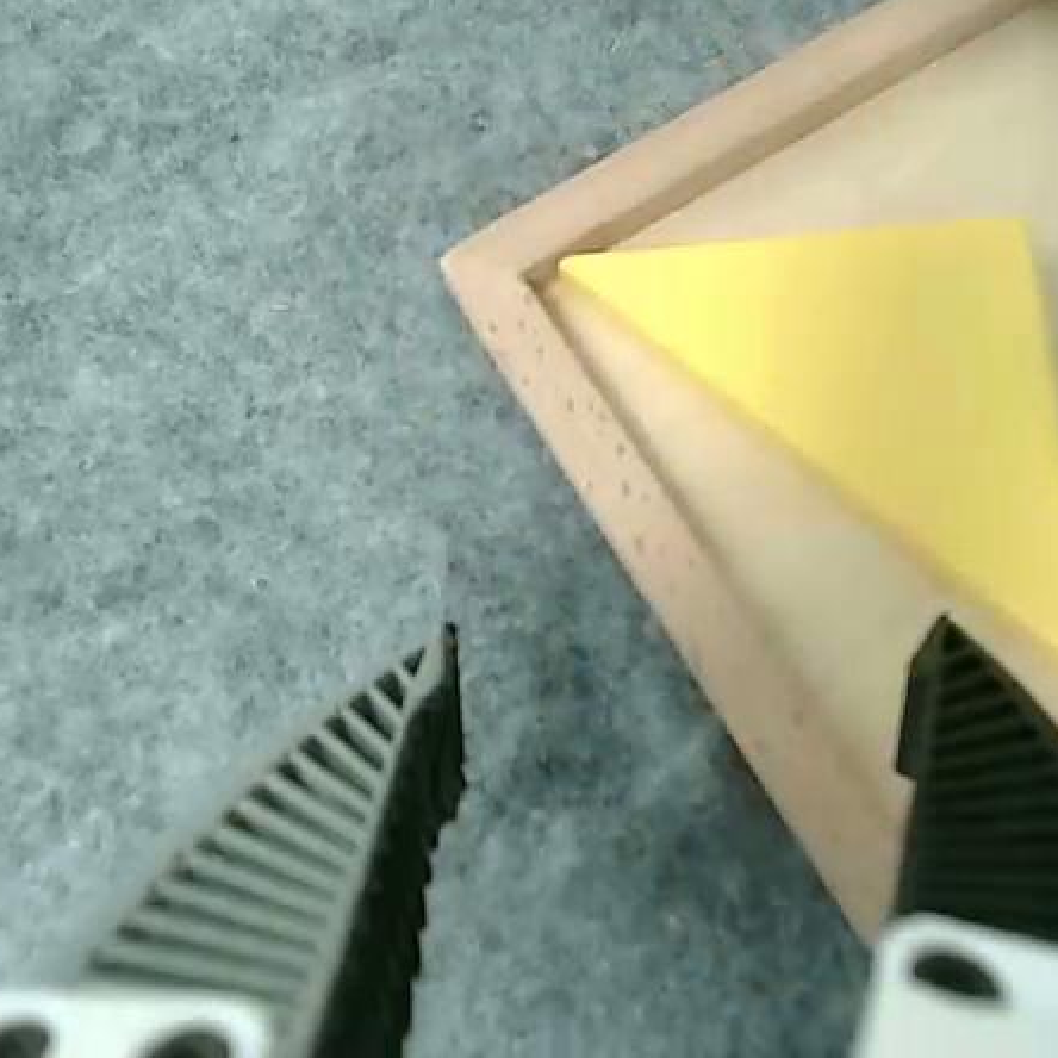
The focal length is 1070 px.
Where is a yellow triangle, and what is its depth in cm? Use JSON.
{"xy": [885, 349], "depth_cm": 15.4}
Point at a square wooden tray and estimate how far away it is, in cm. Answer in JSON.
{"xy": [1054, 82], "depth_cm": 16.9}
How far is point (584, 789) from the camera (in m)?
0.150
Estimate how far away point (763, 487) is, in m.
0.156
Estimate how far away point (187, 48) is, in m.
0.193
